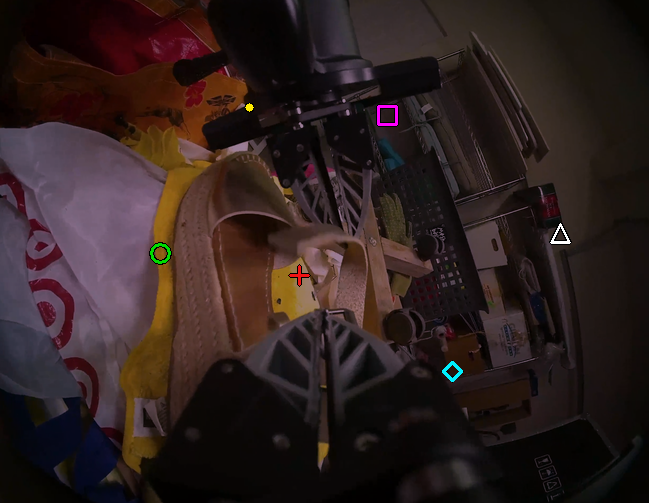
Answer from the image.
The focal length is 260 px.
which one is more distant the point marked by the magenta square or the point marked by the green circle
the point marked by the magenta square
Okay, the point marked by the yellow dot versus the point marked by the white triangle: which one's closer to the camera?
the point marked by the yellow dot
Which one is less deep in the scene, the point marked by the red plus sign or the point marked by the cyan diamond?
the point marked by the red plus sign
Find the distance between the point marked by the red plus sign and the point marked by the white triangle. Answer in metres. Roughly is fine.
about 2.6 m
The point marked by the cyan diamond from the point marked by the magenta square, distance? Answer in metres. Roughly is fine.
about 2.3 m
